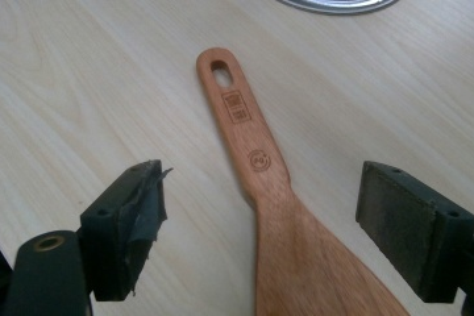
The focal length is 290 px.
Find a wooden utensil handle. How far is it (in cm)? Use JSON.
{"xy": [258, 161], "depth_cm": 14.7}
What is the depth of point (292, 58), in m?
0.183
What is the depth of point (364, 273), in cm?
12.9
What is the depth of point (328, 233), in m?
0.136
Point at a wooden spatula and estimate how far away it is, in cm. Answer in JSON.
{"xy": [315, 281], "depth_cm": 12.7}
